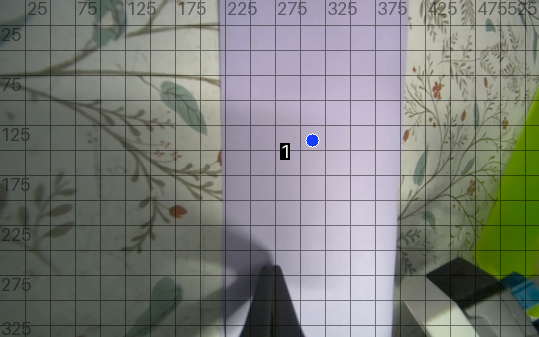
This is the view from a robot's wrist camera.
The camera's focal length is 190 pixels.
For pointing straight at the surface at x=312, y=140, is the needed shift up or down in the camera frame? Move the hand up.
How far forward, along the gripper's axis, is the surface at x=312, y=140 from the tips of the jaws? The surface at x=312, y=140 is 0.032 m ahead.
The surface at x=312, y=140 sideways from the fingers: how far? I'd say 0.022 m right.
